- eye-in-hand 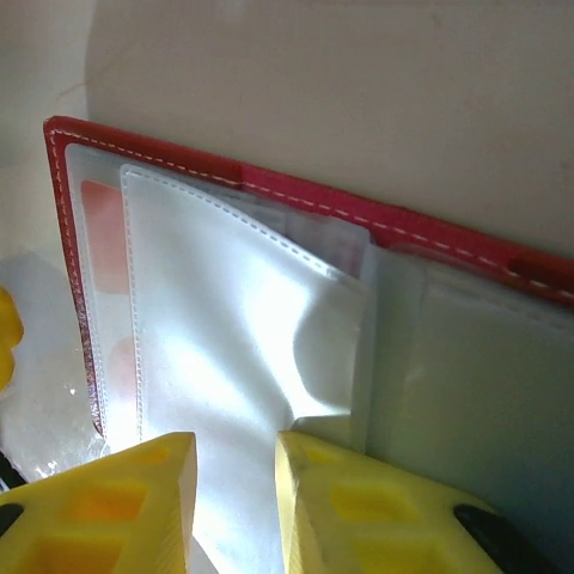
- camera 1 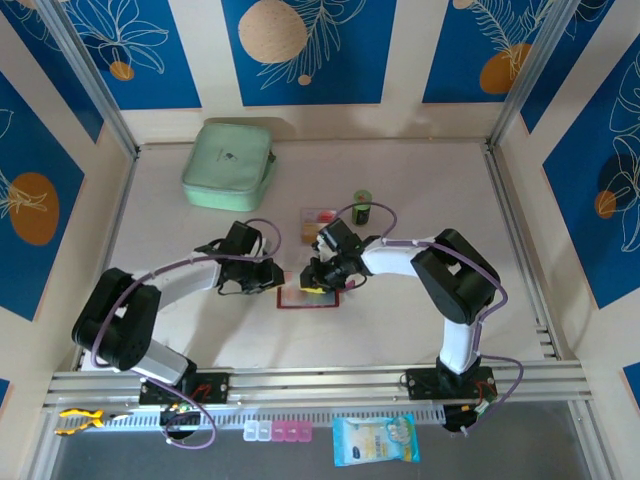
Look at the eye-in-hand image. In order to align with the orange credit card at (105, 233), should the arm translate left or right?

left

